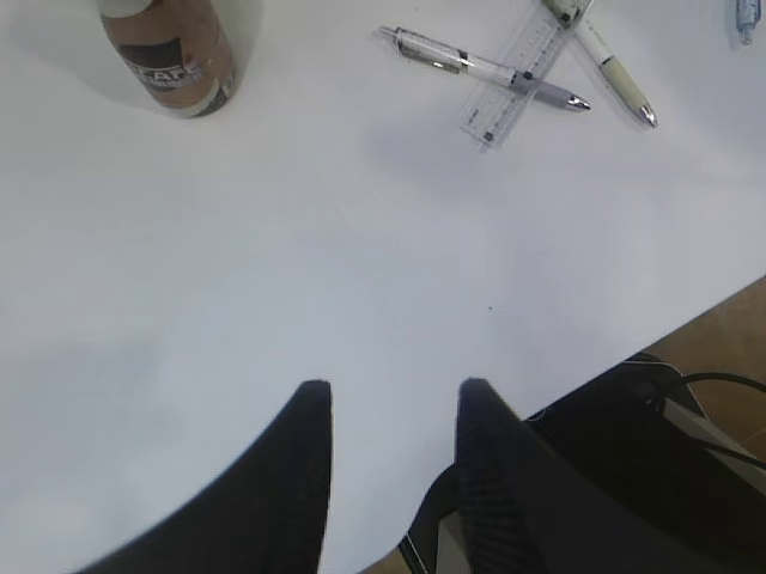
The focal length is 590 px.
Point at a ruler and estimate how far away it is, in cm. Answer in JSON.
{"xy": [496, 108], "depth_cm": 39.5}
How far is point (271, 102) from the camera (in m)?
0.391
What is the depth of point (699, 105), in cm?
40.2
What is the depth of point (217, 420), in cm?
35.9
